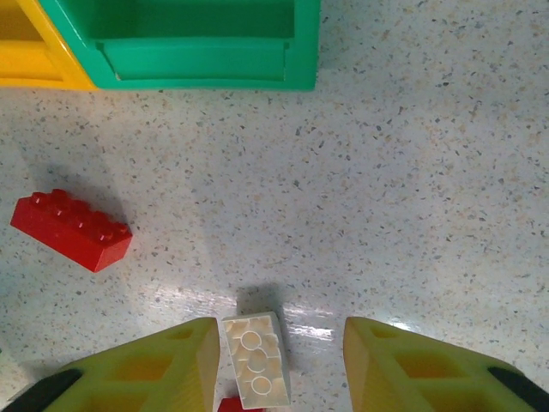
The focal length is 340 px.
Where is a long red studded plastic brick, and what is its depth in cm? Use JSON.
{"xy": [60, 221], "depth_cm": 20.5}
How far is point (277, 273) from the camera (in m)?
0.224
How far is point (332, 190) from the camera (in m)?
0.209
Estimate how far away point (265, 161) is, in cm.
21.1
